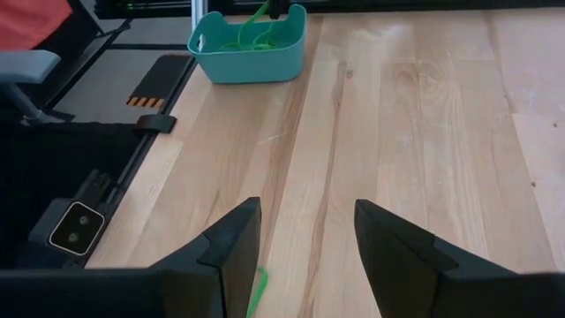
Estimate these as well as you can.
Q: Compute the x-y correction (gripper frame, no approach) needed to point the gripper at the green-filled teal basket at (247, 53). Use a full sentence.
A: 5 cm to the left and 6 cm up should do it.
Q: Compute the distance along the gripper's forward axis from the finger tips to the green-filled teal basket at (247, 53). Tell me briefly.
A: The green-filled teal basket at (247, 53) is 28 cm ahead.
